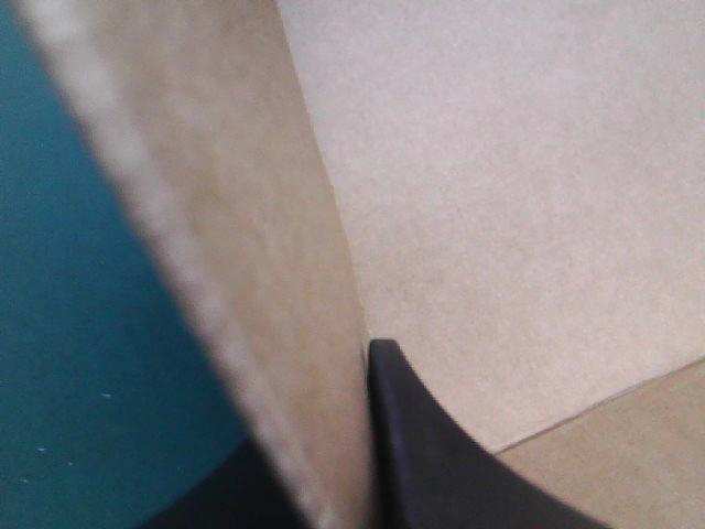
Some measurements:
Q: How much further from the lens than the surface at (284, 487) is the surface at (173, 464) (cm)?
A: 12.4 cm, approximately.
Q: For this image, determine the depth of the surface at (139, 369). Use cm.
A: It's roughly 18.3 cm from the lens.
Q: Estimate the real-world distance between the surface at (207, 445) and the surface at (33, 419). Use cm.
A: About 5.8 cm, straight-line.
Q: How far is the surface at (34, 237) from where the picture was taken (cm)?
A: It's 16.9 cm away.
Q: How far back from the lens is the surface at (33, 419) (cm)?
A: 18.3 cm, roughly.
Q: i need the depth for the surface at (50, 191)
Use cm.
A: Maybe 16.6 cm.
